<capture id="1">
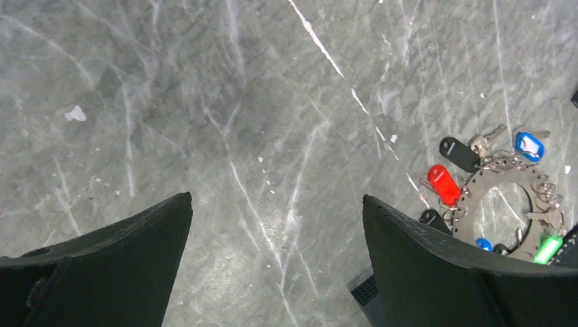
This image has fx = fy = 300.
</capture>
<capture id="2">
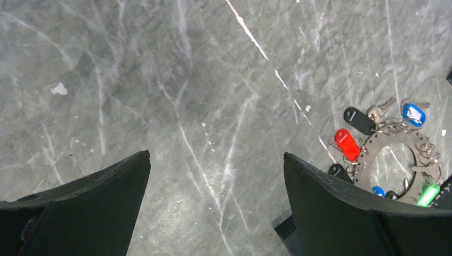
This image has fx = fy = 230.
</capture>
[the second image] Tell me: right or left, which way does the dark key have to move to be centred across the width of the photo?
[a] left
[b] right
[a] left
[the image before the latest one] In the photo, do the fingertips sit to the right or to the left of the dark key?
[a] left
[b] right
[a] left
